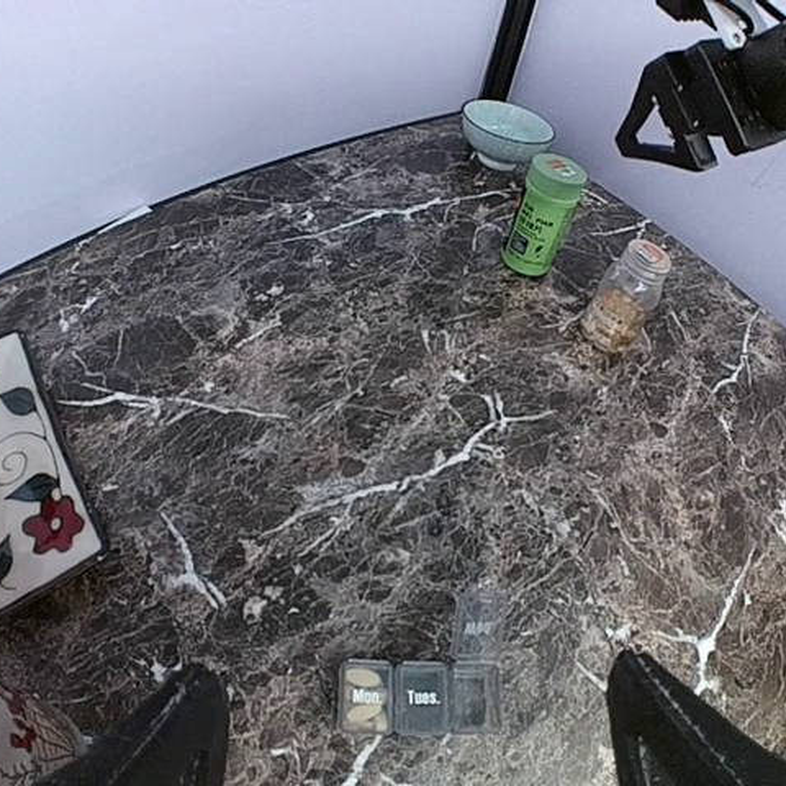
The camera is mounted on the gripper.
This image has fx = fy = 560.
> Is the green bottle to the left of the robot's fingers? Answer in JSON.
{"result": false}
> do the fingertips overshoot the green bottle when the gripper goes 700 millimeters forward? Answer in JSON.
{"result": true}
